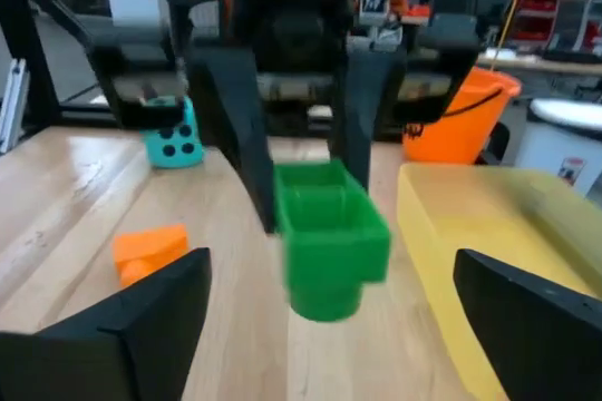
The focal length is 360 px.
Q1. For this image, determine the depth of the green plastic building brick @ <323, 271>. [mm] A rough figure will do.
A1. 110mm

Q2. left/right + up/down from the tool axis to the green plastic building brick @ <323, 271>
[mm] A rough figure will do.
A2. left 4mm / down 3mm

